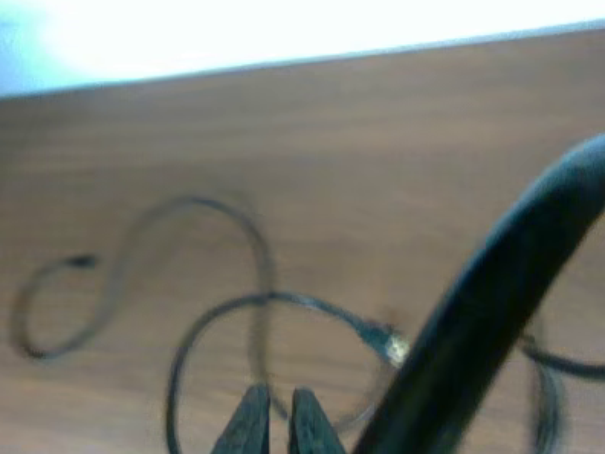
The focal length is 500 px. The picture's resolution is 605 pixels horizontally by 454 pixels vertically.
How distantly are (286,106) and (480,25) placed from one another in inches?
9.34

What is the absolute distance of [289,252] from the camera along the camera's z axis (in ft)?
1.686

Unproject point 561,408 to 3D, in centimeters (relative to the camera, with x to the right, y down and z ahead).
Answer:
(19.8, 13.9, 38.3)

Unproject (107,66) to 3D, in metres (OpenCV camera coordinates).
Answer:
(-0.284, -0.234, 0.711)

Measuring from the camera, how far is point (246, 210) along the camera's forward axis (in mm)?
554

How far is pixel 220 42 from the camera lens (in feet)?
2.091

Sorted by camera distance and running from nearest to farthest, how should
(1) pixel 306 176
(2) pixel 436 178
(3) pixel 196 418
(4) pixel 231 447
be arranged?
(4) pixel 231 447, (3) pixel 196 418, (2) pixel 436 178, (1) pixel 306 176

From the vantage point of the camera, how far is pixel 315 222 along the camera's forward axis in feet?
1.711

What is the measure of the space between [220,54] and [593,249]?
1.614ft

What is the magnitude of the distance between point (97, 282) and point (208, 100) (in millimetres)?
272

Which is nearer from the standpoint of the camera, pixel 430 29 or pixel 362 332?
pixel 362 332

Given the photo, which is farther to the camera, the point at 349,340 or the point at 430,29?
the point at 430,29

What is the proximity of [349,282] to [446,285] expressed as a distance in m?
0.090

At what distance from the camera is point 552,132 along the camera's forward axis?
0.489 metres

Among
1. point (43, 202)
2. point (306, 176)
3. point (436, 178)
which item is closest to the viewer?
point (436, 178)

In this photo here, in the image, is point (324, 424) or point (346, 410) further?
point (346, 410)

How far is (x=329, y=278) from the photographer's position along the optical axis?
488 millimetres

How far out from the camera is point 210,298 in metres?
0.517

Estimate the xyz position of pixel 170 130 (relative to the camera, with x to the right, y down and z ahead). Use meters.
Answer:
(-0.175, -0.127, 0.650)

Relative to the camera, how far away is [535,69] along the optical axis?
0.527 m

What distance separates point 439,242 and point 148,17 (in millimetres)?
449

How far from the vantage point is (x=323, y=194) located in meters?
0.535

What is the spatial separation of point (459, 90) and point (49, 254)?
52.7 centimetres
